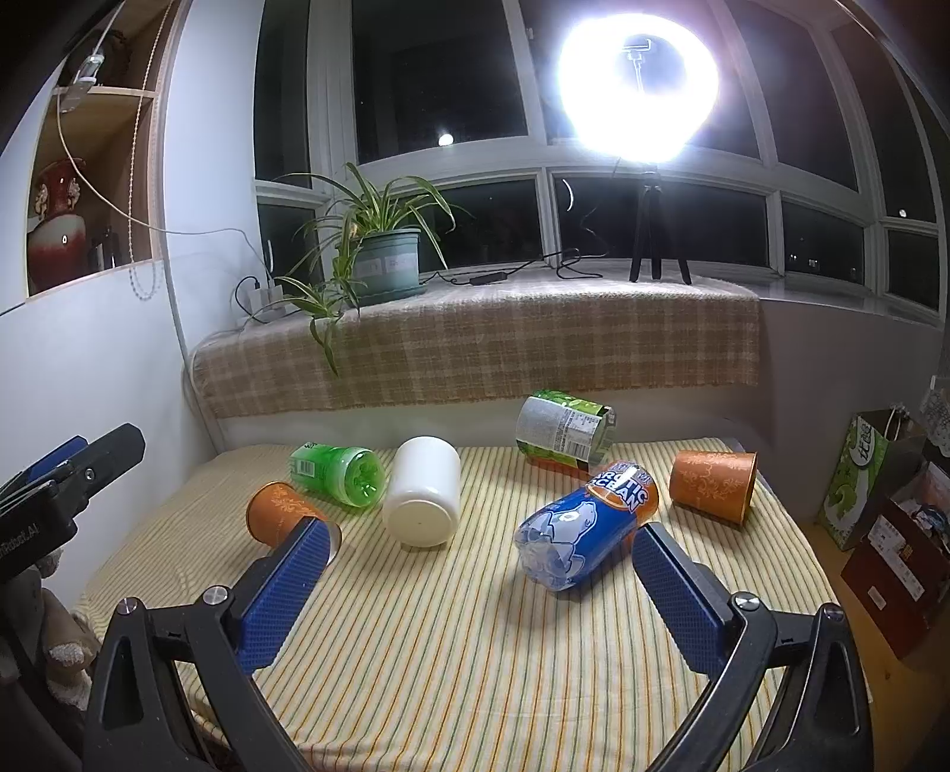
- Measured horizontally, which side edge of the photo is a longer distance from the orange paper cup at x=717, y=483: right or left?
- Left.
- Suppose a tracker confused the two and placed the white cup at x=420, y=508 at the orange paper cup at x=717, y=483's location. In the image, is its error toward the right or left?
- Right.
